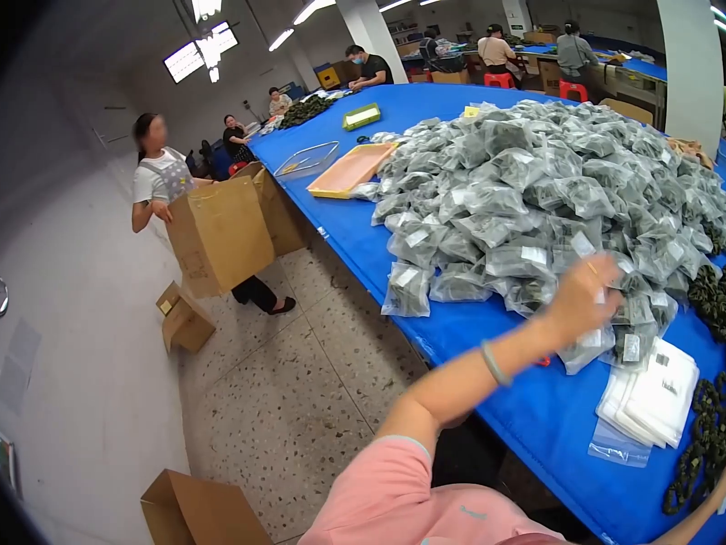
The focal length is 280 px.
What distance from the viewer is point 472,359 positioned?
0.330 m

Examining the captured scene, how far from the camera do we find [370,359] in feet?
4.643

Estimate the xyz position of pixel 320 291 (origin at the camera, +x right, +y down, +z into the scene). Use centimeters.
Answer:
(-29.6, 13.3, 191.7)

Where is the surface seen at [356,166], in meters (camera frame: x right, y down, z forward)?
(-0.033, -0.449, 1.120)

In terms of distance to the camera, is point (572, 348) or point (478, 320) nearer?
point (572, 348)

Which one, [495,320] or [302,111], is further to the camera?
[302,111]

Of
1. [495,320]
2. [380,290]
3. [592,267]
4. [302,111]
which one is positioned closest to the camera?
[592,267]

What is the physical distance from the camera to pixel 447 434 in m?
0.538

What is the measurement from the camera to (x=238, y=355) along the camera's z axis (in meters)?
1.869

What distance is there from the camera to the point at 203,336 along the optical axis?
78.26 inches

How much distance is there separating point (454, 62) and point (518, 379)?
420.7cm

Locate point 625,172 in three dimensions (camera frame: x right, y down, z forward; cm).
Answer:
(56.7, -22.5, 37.1)

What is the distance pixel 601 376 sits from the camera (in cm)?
32.6

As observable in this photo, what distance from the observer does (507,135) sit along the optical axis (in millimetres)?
506

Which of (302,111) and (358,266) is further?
(302,111)

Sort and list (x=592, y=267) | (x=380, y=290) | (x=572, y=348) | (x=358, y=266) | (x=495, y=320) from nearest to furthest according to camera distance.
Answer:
1. (x=592, y=267)
2. (x=572, y=348)
3. (x=495, y=320)
4. (x=380, y=290)
5. (x=358, y=266)

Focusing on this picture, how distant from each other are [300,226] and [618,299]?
222.0cm

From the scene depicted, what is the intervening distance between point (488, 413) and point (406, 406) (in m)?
0.179

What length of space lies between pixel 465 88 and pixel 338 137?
1.040 m

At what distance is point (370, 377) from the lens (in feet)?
4.418

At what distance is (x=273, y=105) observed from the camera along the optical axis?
4.615 meters

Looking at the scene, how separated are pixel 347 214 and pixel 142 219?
3.614 feet

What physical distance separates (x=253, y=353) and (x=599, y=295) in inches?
77.13
